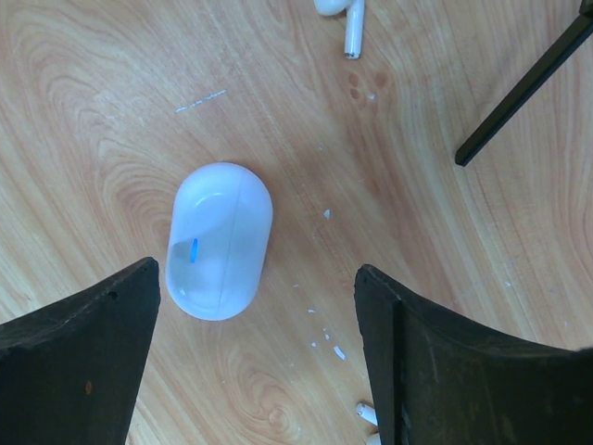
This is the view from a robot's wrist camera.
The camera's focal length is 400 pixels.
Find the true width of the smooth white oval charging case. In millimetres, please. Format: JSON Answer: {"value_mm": 38}
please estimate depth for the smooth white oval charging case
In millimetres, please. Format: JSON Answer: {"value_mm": 151}
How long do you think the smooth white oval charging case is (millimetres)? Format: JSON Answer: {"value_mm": 64}
